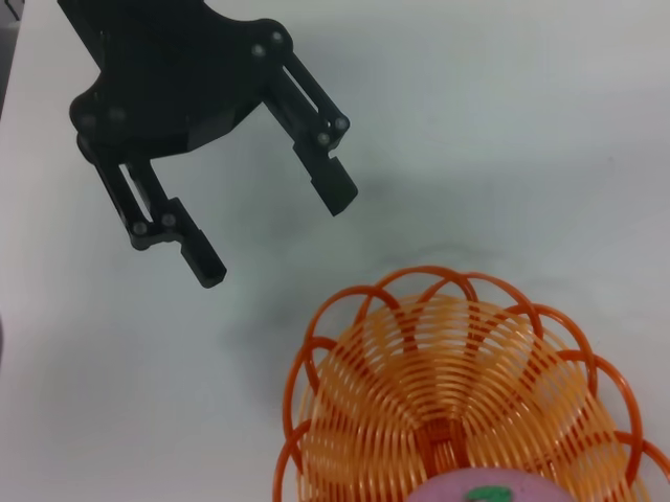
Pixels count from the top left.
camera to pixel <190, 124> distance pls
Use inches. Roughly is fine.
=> It's roughly 9 inches from the lens.
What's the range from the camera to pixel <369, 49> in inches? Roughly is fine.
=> Depth: 15 inches.
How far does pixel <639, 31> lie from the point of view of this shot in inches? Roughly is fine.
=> I'd say 14 inches.
